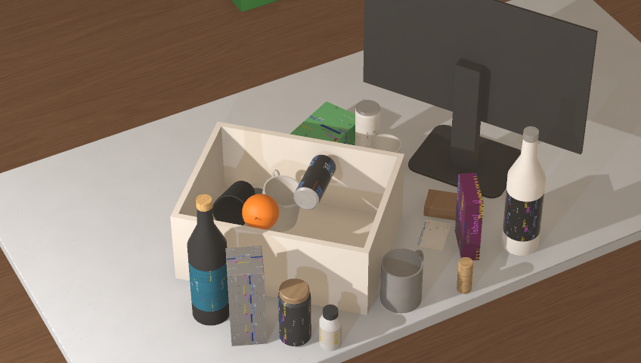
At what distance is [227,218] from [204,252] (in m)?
0.253

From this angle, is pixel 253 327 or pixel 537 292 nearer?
pixel 253 327

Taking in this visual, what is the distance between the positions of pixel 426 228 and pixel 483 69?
1.147 feet

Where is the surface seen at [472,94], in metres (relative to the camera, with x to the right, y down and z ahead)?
(0.314, -0.180, 3.567)

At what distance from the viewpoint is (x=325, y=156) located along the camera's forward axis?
3.508 m

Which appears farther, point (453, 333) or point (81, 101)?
point (81, 101)

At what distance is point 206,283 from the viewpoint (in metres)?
3.299

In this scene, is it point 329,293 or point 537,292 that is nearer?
point 329,293

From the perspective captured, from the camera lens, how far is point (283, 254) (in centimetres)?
334.8

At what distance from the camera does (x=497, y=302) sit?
15.141ft

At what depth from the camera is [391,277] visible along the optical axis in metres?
3.343

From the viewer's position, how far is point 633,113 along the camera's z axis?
3.858 m

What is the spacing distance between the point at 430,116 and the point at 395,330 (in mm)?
660

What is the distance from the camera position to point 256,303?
3264 millimetres

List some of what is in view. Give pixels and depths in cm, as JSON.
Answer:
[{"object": "card", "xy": [434, 234], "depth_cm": 356.6}, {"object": "can", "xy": [366, 122], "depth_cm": 366.4}]

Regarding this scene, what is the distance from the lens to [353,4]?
562.4cm

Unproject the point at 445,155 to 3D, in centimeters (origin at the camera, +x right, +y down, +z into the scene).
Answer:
(27.2, -5.7, 373.8)

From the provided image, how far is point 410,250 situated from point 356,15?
2.292 m
